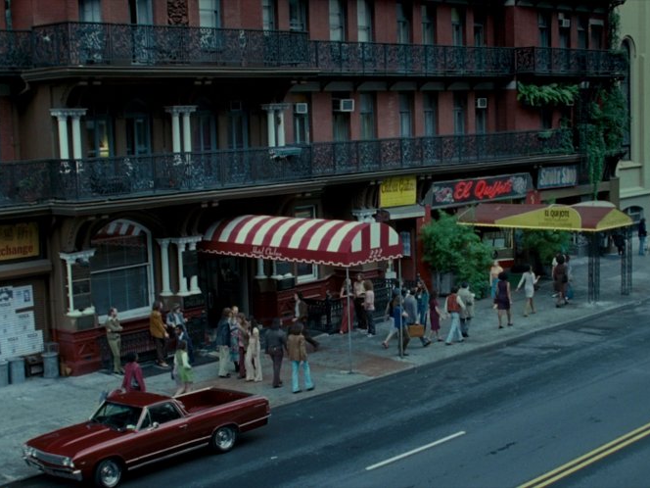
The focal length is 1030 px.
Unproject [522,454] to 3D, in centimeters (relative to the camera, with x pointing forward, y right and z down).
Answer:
(1839, 353, 376)

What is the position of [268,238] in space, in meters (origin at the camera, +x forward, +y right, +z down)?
(27.56, -1.51, -0.14)

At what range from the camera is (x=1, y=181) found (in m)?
24.1

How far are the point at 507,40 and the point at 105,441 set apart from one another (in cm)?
2850

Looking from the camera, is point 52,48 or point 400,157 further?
point 400,157

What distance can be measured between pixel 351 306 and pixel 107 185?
29.0 ft

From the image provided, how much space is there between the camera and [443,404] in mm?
22418

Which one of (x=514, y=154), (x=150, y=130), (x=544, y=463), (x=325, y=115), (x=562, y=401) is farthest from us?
(x=514, y=154)

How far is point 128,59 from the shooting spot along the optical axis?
2562 centimetres

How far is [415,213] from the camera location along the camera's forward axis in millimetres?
35920

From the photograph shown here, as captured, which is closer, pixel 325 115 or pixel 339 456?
pixel 339 456

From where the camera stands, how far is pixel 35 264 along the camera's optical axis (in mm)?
25469

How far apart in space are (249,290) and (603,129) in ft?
68.5

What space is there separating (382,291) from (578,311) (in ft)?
21.3

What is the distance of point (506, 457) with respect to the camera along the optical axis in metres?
18.2

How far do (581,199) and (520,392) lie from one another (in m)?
23.8

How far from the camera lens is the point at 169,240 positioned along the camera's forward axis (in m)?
28.0

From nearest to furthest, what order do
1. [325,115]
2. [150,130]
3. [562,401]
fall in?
1. [562,401]
2. [150,130]
3. [325,115]

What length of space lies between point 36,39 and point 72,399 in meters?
8.78

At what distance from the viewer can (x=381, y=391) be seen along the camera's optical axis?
23.9 meters

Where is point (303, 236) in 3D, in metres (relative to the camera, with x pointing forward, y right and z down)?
(26.92, -0.55, -0.19)

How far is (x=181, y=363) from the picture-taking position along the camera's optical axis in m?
22.8

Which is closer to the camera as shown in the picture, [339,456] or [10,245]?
[339,456]
